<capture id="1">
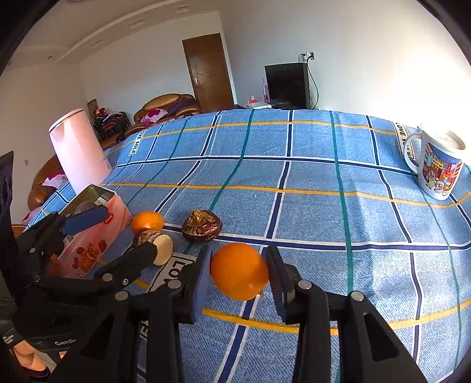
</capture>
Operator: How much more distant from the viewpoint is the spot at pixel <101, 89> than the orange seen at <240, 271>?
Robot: The spot at pixel <101, 89> is farther by 2.57 meters.
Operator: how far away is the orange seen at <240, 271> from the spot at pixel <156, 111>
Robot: My estimate is 3.75 meters.
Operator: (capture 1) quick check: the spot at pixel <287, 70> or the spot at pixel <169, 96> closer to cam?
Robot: It looks like the spot at pixel <287, 70> is nearer.
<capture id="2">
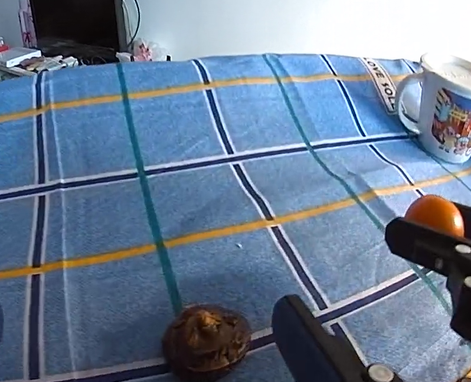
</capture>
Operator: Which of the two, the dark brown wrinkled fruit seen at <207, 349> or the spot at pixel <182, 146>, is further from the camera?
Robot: Farther: the spot at pixel <182, 146>
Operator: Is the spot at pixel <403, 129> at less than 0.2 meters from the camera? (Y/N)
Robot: N.
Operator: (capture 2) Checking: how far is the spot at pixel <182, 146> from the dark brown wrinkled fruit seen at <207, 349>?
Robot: I get 0.19 meters.
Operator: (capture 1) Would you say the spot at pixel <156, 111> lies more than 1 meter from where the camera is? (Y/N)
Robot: Y.
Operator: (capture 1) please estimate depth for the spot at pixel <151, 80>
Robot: Maybe 3.04 meters.
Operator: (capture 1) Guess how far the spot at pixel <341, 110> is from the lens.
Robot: Approximately 1.10 meters.
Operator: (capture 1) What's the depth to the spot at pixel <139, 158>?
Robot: Somewhere near 0.39 meters.
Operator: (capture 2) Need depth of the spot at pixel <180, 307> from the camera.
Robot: Roughly 0.19 meters.
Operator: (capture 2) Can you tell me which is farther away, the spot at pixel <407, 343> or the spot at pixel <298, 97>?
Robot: The spot at pixel <298, 97> lies farther out.
